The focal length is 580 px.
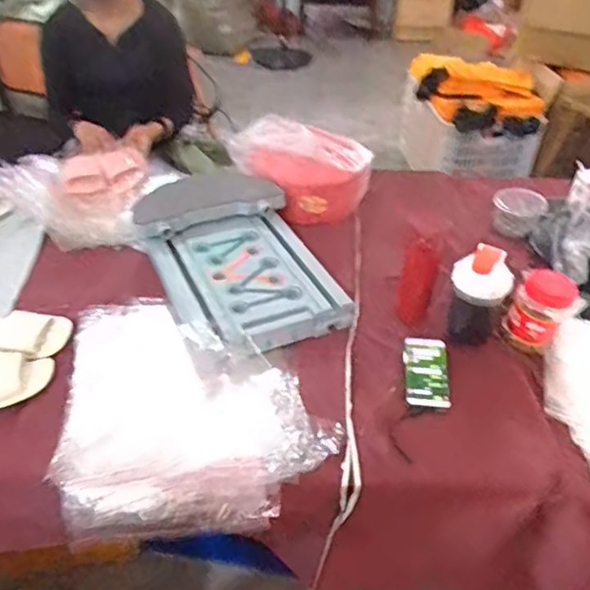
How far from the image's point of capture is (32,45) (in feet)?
7.732

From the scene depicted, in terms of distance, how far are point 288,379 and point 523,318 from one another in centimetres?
45.1

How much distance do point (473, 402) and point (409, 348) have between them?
173 millimetres

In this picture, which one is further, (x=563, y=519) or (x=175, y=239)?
(x=175, y=239)

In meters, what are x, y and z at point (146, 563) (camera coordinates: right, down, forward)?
(-0.365, 0.661, 1.417)

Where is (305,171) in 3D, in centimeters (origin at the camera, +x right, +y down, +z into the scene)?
(2.4, -29.0, 136.3)

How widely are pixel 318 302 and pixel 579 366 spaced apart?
554 millimetres

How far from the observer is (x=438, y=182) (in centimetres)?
153.0

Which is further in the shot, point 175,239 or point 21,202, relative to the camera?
point 21,202

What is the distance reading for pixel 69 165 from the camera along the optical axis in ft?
4.764

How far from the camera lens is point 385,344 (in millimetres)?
1118

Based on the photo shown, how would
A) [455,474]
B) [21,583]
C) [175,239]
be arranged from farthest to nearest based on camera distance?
[21,583], [175,239], [455,474]

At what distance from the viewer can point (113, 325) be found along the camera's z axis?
1.114m

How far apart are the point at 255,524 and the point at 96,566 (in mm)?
755

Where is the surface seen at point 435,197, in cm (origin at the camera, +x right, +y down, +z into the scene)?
(37.1, -25.7, 152.9)

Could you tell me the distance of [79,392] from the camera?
0.963m

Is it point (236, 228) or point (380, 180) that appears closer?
point (236, 228)

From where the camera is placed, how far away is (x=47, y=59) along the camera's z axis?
1.681 meters

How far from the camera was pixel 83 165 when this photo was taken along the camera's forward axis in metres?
1.456

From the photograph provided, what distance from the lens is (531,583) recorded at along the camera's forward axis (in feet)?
3.371

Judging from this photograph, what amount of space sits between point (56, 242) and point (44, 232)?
3.3 cm

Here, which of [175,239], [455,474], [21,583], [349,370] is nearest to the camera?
[455,474]

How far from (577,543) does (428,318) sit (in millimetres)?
457
